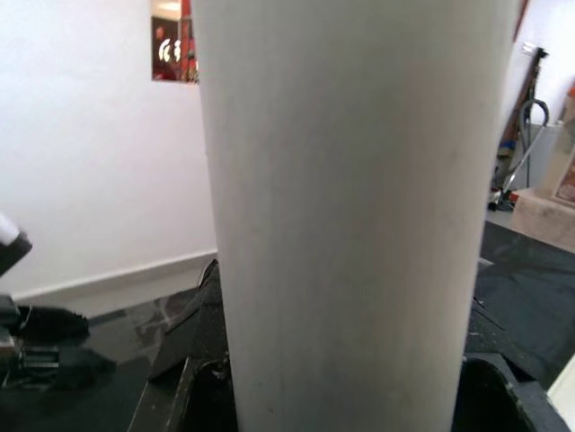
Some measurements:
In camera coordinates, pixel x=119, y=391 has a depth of 276 mm.
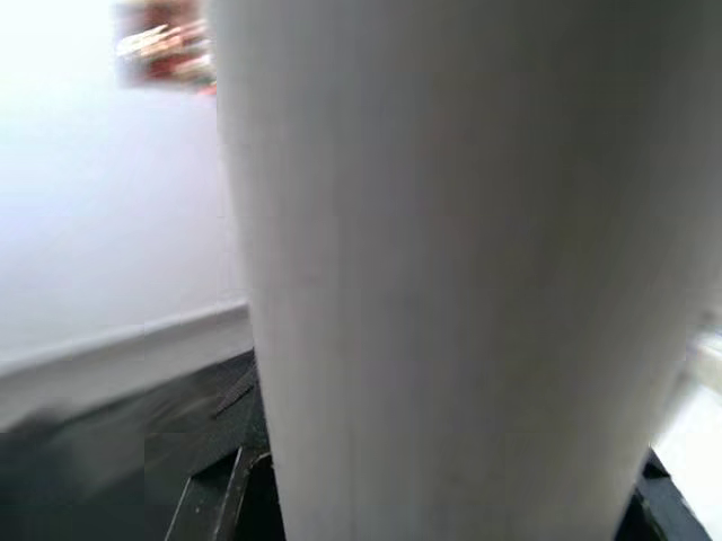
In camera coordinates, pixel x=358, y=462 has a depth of 58 mm.
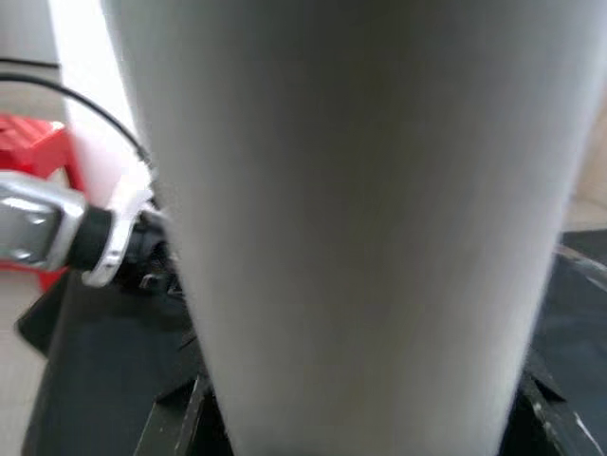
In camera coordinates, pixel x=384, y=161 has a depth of 42 mm.
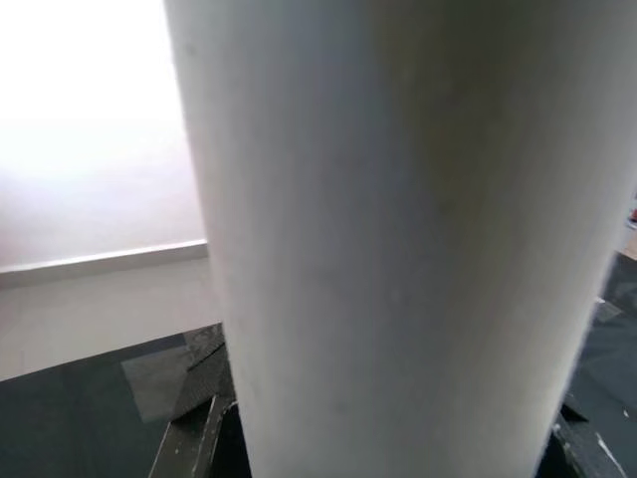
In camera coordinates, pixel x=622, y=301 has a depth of 487 mm.
